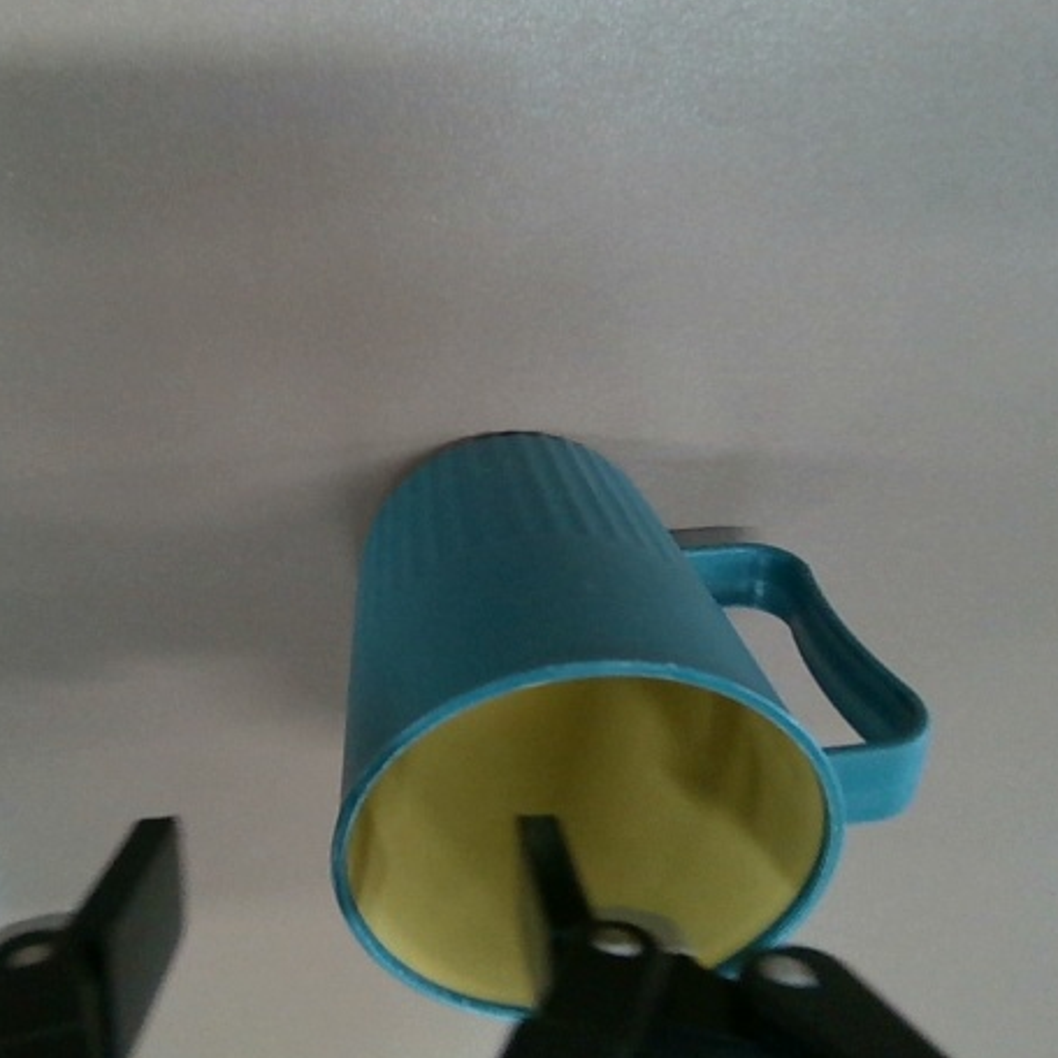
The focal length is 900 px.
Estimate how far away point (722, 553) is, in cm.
20.9
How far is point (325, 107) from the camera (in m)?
0.171
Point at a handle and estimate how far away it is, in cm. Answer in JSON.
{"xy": [755, 576], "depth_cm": 21.2}
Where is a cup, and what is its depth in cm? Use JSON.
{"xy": [553, 664], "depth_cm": 12.7}
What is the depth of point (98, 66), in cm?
16.6
